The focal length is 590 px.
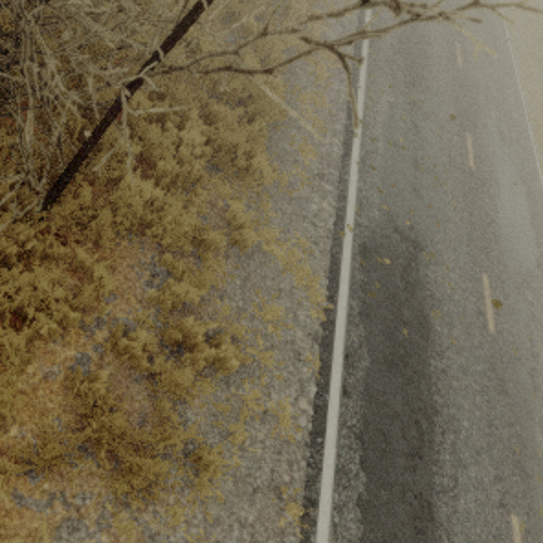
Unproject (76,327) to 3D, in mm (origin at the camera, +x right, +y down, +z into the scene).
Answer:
(-2202, 627, 6282)

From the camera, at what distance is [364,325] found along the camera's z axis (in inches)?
377

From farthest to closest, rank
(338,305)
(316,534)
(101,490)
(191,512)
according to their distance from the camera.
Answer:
1. (338,305)
2. (316,534)
3. (191,512)
4. (101,490)

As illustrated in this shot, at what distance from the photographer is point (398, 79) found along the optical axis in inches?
602

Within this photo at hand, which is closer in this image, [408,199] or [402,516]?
[402,516]

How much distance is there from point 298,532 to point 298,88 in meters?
8.37

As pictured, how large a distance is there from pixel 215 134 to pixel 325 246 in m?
2.62

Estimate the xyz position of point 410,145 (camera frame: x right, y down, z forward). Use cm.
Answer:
(291, -280, 1381)

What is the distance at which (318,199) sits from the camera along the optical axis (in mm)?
10731

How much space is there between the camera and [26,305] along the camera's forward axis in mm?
5771

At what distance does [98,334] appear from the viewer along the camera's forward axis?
21.0ft

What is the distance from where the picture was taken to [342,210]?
10897 millimetres

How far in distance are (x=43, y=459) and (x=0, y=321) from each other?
156 centimetres

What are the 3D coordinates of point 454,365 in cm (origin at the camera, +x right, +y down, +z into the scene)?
(292, 158, 1065)

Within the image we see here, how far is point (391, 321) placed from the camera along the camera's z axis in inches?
397

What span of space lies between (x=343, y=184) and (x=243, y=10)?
3.89m

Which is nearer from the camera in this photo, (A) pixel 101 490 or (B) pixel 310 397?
(A) pixel 101 490

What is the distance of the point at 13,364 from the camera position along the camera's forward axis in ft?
18.3

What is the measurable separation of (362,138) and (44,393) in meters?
8.96

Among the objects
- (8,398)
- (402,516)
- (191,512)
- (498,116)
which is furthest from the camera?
(498,116)

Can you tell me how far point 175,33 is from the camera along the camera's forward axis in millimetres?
4824

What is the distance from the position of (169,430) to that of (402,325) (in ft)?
17.5
